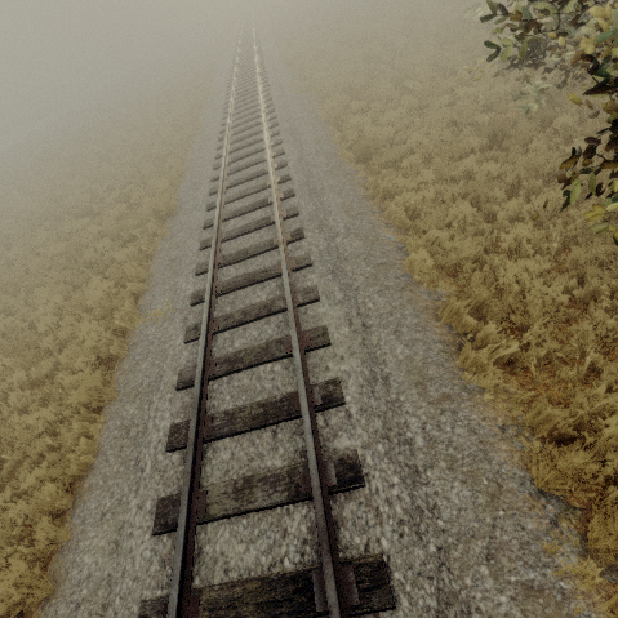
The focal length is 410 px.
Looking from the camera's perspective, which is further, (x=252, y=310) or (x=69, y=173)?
(x=69, y=173)

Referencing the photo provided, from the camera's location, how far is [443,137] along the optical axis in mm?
10715

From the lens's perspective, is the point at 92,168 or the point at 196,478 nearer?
the point at 196,478

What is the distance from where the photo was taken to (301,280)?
7.51 metres

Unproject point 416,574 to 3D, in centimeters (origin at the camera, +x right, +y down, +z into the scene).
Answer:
(92, 234, 371)

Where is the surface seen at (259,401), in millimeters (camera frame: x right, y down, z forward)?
(-692, 1268, 5574)

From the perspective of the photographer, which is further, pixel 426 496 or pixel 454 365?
pixel 454 365

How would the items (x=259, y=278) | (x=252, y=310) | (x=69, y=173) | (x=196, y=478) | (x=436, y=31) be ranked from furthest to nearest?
(x=69, y=173), (x=436, y=31), (x=259, y=278), (x=252, y=310), (x=196, y=478)

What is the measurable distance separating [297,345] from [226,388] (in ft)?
4.09

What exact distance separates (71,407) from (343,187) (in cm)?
772

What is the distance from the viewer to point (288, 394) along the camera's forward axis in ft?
18.2

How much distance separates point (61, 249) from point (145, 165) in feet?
22.7

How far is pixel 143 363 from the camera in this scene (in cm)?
731

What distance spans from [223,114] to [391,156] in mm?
12200

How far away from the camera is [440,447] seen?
465 centimetres

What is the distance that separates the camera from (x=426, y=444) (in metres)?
4.72

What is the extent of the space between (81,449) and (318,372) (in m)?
3.84

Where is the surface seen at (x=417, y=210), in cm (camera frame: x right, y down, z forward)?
(220, -203, 885)

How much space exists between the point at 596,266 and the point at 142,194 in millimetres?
14258

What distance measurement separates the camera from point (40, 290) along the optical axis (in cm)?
1187

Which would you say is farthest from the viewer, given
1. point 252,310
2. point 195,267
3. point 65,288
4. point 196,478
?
point 65,288

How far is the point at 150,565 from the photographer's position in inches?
171

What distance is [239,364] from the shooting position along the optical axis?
6.24 metres
